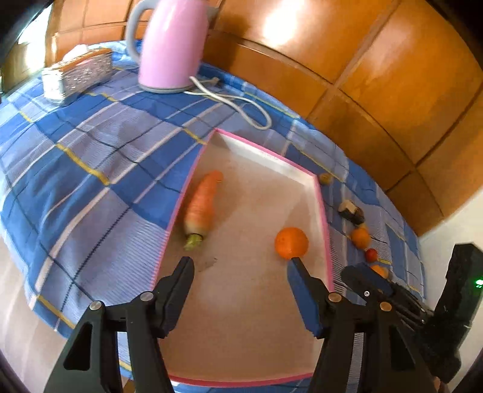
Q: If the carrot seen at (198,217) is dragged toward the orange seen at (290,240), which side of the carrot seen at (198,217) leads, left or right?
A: Right.
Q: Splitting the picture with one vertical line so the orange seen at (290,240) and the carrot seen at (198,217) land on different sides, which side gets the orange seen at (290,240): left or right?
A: Right.
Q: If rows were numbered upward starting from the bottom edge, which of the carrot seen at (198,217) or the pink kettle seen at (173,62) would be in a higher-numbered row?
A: The pink kettle.
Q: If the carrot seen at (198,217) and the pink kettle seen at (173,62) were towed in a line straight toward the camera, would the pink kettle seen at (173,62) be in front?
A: No.
